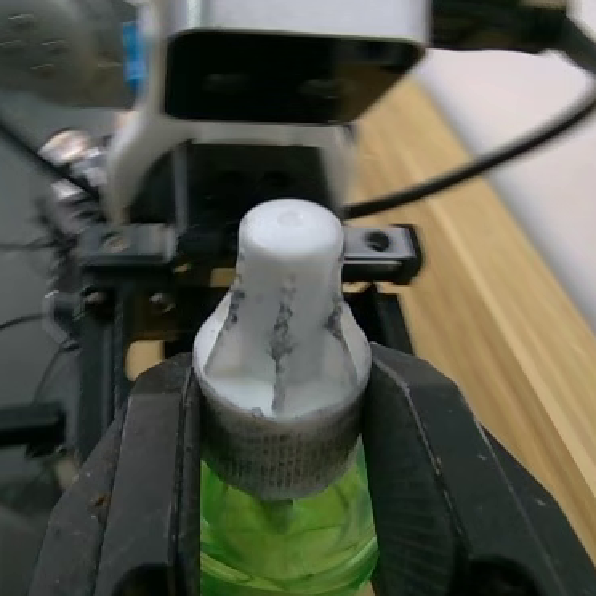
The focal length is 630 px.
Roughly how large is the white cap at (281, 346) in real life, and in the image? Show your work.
Actual size ≈ 4.4 cm
Edges: (281, 201), (281, 499)
Size in pixels = 499 - 201 = 298 px
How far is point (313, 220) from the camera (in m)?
0.08
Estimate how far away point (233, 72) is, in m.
0.10
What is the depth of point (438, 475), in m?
0.07
